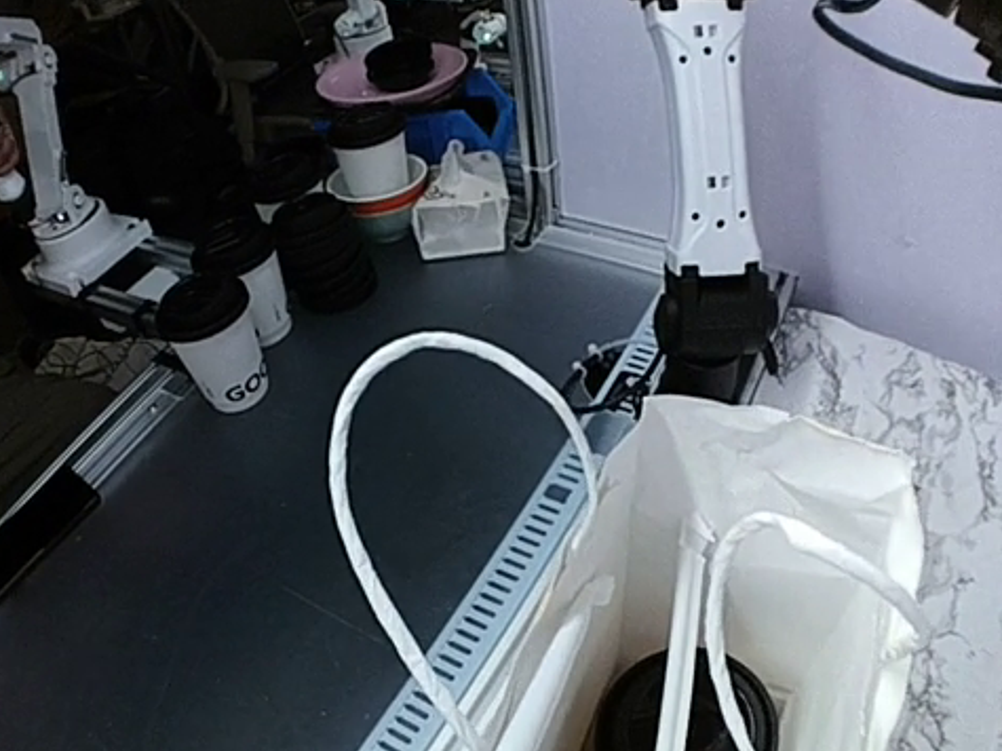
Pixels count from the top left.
In the real world, how wide is the black lid located at (203, 304) in cm?
Answer:
8.7 centimeters
Estimate the camera's range to the black lid located at (203, 304). In cm, please.
Answer:
60.2 centimeters
